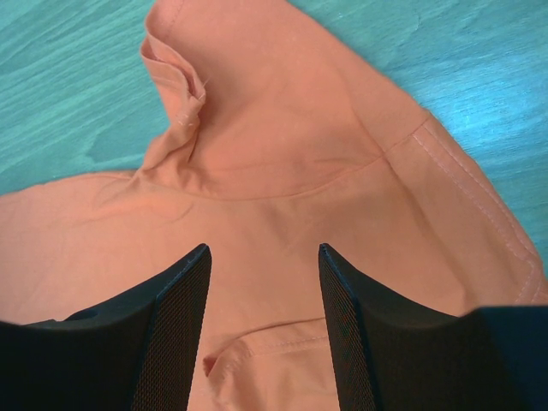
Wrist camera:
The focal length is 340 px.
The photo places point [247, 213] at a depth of 24 cm.
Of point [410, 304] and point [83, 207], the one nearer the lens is point [410, 304].
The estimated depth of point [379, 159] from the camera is 20 cm.
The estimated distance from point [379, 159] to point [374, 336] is 15 cm.
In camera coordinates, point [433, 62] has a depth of 18 cm.
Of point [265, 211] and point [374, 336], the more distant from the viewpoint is point [265, 211].
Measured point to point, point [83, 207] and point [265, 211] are 17 cm apart.
